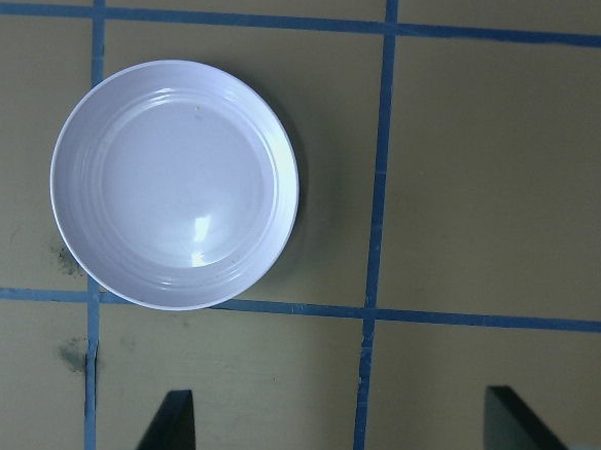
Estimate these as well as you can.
How far is it from the plate located at column 175, row 185 over to the point at column 269, row 274?
Answer:
about 11.1 centimeters
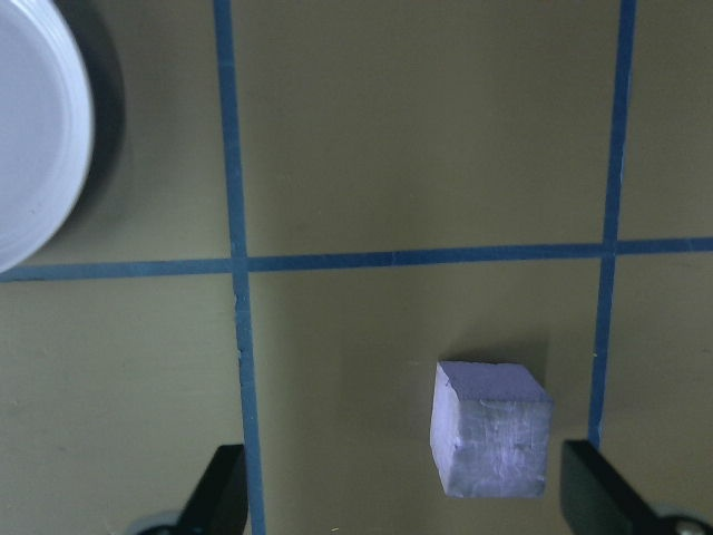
How far is it from the purple block located at column 490, row 428 over to the point at column 373, row 77?
Answer:
about 21.4 centimeters
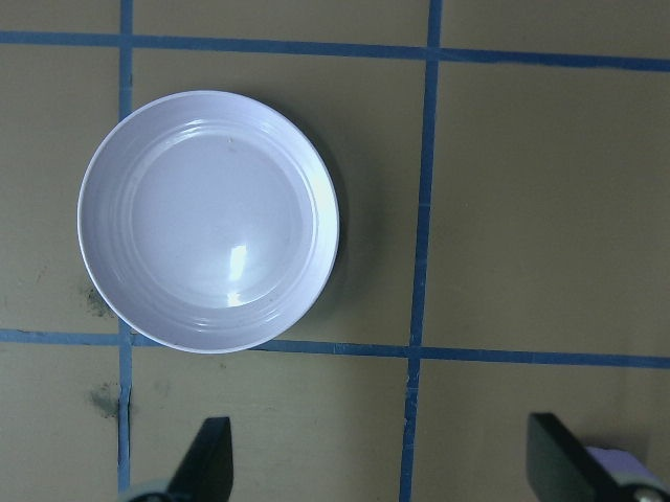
How far is it from the point at column 406, row 366 over to the point at column 80, row 74?
Answer:
about 35.7 centimeters
